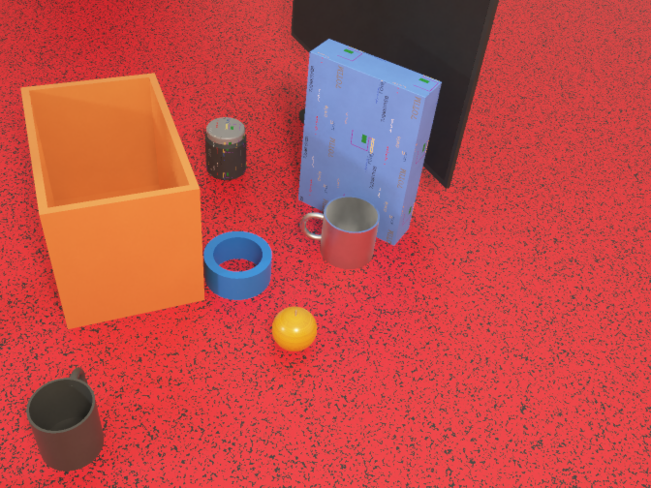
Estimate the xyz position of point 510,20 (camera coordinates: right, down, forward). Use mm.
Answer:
(491, -594, 1899)

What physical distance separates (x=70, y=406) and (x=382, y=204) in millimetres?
567

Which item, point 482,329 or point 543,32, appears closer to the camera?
point 482,329

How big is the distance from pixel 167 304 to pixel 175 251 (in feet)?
0.35

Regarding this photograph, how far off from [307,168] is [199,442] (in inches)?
20.07

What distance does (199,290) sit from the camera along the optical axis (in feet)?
3.54

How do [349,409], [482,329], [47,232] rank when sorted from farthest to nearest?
1. [482,329]
2. [349,409]
3. [47,232]

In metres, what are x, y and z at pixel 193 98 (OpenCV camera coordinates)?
(-0.276, -0.304, 1.499)

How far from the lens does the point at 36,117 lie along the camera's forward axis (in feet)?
3.65

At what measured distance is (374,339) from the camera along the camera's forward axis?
1071 mm

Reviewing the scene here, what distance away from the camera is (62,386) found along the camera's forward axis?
88.1cm

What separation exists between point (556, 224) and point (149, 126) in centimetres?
74.0

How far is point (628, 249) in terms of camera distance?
50.01 inches

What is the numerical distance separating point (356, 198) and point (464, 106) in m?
0.23

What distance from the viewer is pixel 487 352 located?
107.1 cm

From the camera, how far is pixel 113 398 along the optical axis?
0.96 m

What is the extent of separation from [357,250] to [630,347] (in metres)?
0.45

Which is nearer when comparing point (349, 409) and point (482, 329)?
point (349, 409)

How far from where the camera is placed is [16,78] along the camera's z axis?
149.3cm

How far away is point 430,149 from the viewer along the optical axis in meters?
1.24

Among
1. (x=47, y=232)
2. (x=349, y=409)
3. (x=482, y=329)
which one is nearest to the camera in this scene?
(x=47, y=232)

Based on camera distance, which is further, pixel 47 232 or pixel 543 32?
pixel 543 32

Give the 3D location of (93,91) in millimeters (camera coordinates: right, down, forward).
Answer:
(-360, -237, 1117)
